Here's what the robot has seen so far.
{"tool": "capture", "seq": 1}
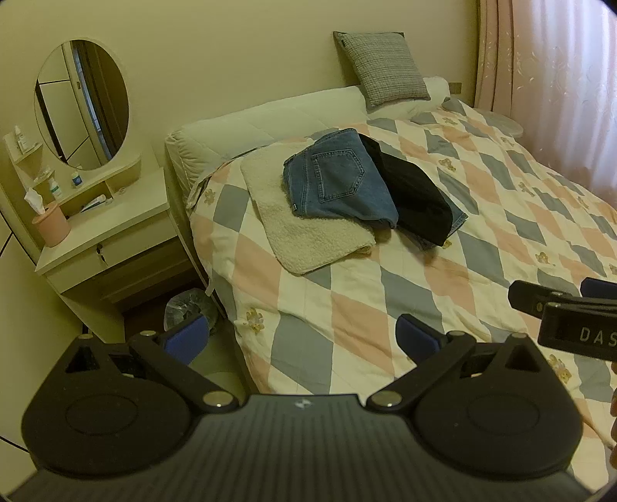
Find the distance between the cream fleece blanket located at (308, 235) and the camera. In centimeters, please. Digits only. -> 67.6
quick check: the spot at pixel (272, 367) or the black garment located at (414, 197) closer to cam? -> spot at pixel (272, 367)
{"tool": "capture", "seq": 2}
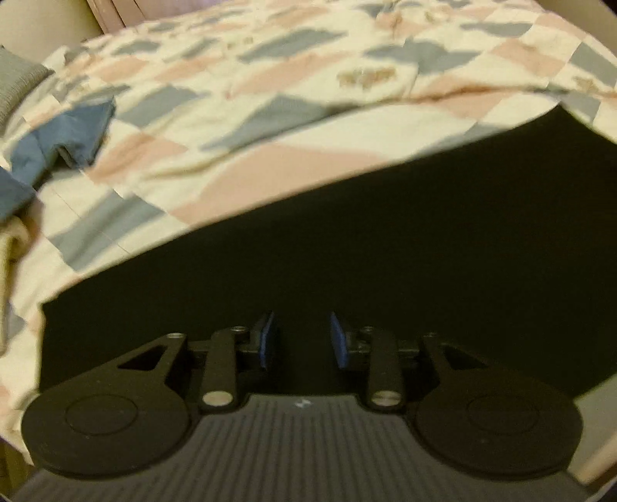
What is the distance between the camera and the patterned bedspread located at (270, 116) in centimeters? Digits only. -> 33.0
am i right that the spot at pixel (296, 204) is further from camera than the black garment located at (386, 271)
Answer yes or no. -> yes
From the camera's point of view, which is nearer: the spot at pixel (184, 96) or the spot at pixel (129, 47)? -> spot at pixel (184, 96)
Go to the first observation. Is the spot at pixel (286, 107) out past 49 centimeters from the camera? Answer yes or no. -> yes
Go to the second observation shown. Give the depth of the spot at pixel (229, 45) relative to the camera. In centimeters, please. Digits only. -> 49.5
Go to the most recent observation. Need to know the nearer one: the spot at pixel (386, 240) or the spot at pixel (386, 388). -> spot at pixel (386, 388)
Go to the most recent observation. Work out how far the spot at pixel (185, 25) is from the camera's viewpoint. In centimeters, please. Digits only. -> 69.5
